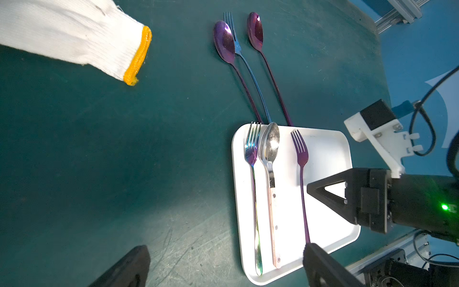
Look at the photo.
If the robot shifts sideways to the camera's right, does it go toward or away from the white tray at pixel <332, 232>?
Toward
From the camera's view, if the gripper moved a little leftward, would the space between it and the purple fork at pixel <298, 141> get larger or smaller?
Larger
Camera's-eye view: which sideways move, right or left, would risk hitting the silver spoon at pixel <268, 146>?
Right
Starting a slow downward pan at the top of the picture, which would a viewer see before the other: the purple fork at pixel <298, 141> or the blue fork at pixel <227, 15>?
The blue fork
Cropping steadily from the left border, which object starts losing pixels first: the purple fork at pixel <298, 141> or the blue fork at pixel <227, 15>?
The blue fork
